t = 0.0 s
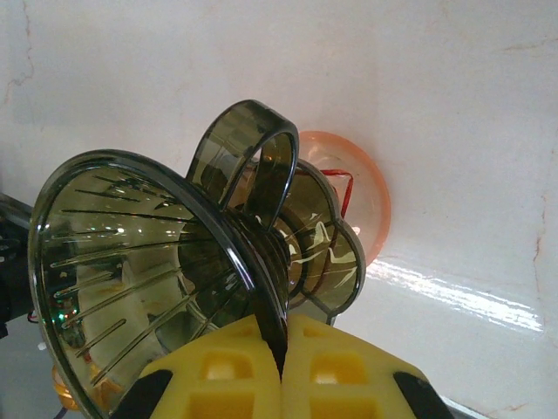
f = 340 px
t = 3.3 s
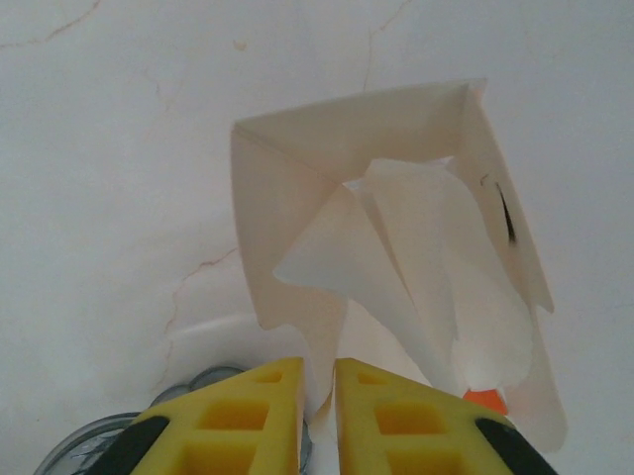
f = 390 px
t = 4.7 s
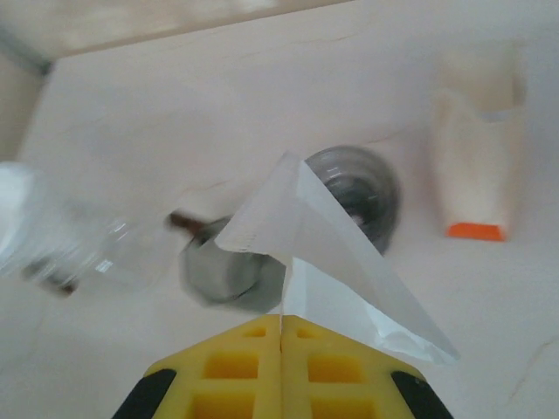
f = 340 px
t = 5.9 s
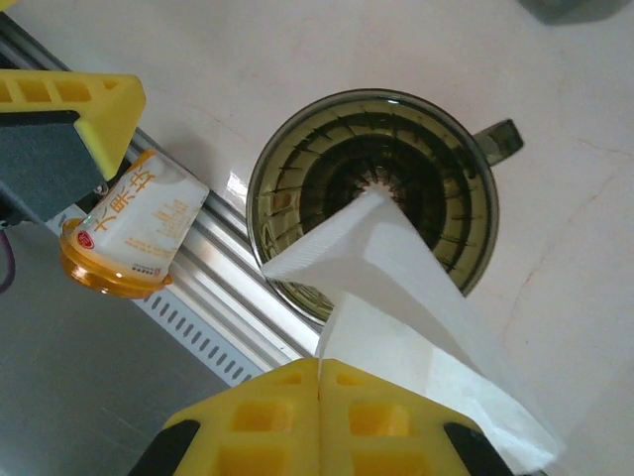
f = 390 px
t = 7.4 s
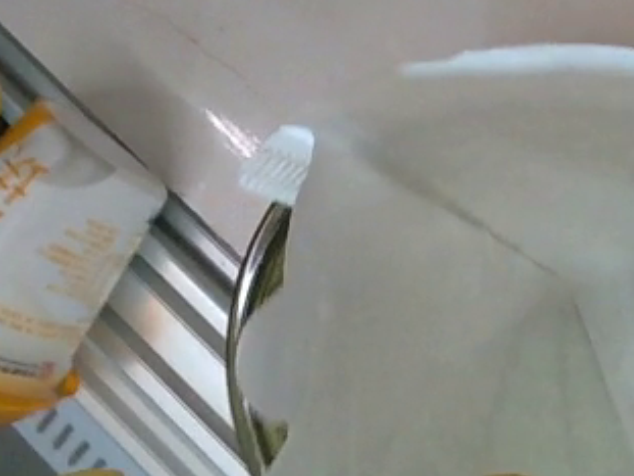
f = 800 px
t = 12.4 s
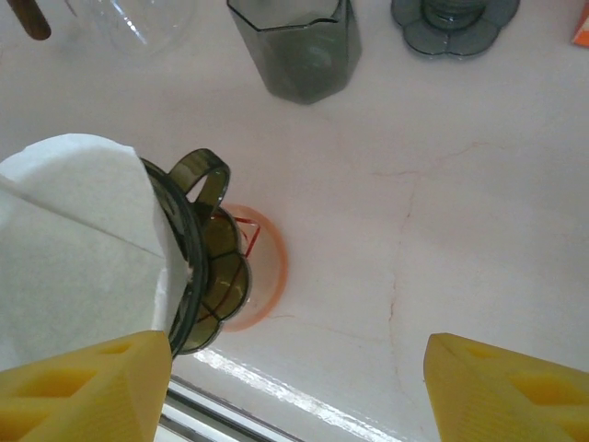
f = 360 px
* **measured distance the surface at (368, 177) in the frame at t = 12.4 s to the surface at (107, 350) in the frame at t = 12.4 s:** 25.0 cm
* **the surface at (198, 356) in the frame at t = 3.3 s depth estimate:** 21.7 cm
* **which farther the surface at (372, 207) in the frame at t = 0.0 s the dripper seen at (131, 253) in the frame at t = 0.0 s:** The surface at (372, 207) in the frame at t = 0.0 s
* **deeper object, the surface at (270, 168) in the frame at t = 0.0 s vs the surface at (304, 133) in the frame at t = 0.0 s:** The surface at (304, 133) in the frame at t = 0.0 s
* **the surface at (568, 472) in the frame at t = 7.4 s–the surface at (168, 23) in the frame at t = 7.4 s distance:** 23.2 cm
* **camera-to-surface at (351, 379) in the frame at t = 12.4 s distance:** 27.9 cm
